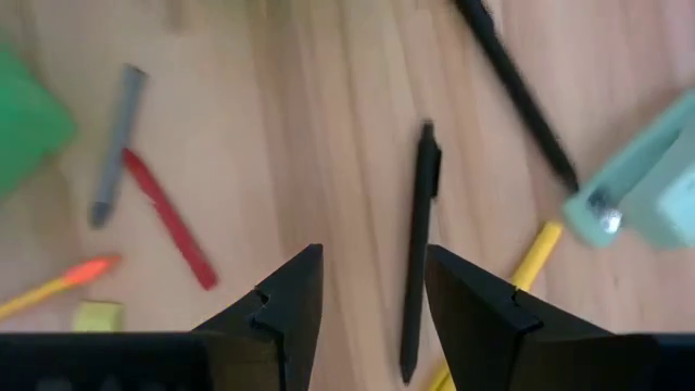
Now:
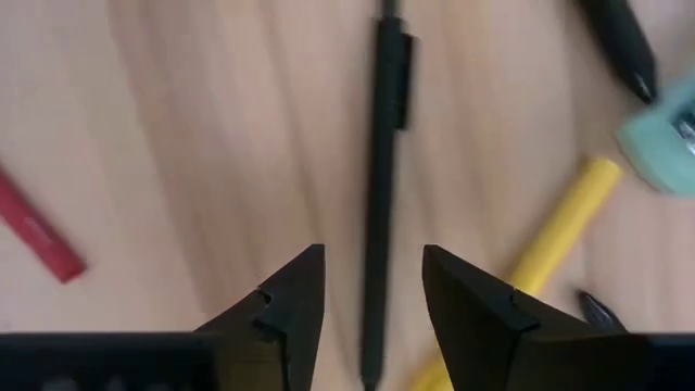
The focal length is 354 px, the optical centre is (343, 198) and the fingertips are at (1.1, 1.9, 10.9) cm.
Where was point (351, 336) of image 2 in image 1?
[395, 353]
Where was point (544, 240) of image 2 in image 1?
[519, 273]
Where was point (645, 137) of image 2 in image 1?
[575, 211]
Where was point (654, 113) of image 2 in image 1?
[578, 198]
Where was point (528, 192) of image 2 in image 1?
[508, 242]
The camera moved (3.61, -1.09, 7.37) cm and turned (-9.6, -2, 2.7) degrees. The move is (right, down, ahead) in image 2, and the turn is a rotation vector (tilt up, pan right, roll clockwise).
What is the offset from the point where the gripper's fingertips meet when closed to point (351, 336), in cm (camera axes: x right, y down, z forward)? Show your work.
Same point in image 1: (395, 353)
Lens distortion: small
With the camera's turn undone = (395, 353) rotated by (9.6, 2, -2.7) degrees = (410, 285)
Disparity in x = 410 - 351 = 59 px
Pixels from centre = 410 - 343 = 67 px
Depth = (focal length × move right - pixels from centre × move ahead) / disparity = (354 × 3.61 - 67 × 7.37) / 59 = (1277.94 - 493.79) / 59 = 784.15 / 59 = 13.3 cm
Right of the camera = (x - centre x) × depth / focal length = (351 - 343) × 13.3 / 354 = 0.3 cm
Down from the camera = (y - centre y) × depth / focal length = (336 - 198) × 13.3 / 354 = 5.2 cm
Offset = (right, down, depth) - fingertips = (0.3, 5.2, 13.3) - (1.1, 1.9, 10.9) = (-0.8, 3.3, 2.4) cm
Between the fingers? no
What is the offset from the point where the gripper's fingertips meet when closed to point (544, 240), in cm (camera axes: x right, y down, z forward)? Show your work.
Same point in image 1: (519, 273)
Lens distortion: small
With the camera's turn undone = (519, 273) rotated by (9.6, 2, -2.7) degrees = (533, 205)
Disparity in y = 205 - 240 = -35 px
Pixels from centre = 205 - 198 = 7 px
Depth = (focal length × move down - pixels from centre × move ahead) / disparity = (354 × (-1.09) - 7 × 7.37) / (-35) = (-385.86 - 51.59) / (-35) = -437.45 / (-35) = 12.5 cm
Right of the camera = (x - centre x) × depth / focal length = (544 - 343) × 12.5 / 354 = 7.1 cm
Down from the camera = (y - centre y) × depth / focal length = (240 - 198) × 12.5 / 354 = 1.5 cm
Offset = (right, down, depth) - fingertips = (7.1, 1.5, 12.5) - (1.1, 1.9, 10.9) = (6.0, -0.4, 1.6) cm
Between the fingers? no
